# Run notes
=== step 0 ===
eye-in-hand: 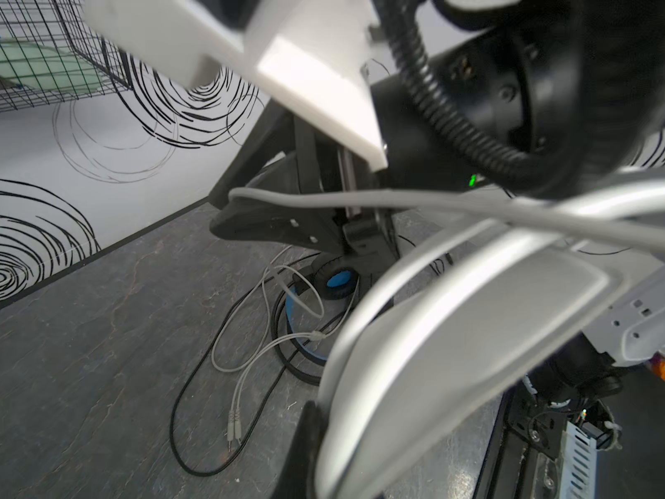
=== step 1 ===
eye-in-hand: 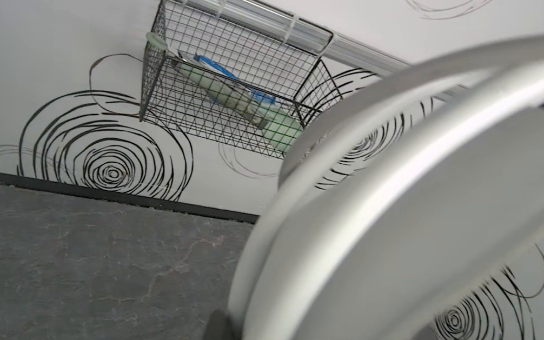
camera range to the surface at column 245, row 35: 52.2 centimeters
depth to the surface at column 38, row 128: 59.0 centimeters
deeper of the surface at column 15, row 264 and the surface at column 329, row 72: the surface at column 329, row 72
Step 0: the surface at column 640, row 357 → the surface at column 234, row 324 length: 53.8 centimeters
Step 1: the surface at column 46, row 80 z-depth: 53.7 centimeters
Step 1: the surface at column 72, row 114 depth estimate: 59.0 centimeters
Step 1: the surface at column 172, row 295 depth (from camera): 62.3 centimeters
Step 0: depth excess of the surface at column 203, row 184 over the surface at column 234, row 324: 22.4 centimeters
